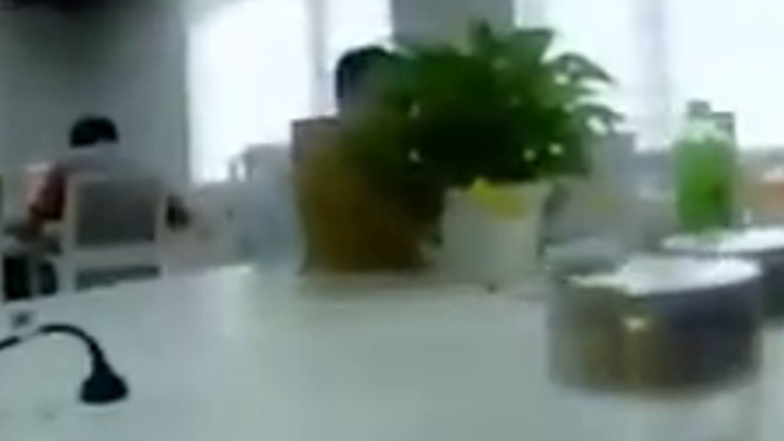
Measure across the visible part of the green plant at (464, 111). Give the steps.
Actual size ≈ 38.4 cm
Edges: (351, 136), (607, 80)
Apparent size = √((607 - 351)² + (136 - 80)²) = 262 px
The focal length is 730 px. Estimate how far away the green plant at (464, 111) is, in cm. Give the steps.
Distance = focal length · actual size / apparent size = 730 · 38.4 / 262 = 107.0 cm
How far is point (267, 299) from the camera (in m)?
0.948
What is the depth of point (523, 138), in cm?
98.9
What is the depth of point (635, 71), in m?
2.536
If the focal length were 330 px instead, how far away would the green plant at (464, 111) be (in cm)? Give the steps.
Distance = focal length · actual size / apparent size = 330 · 38.4 / 262 = 48.4 cm
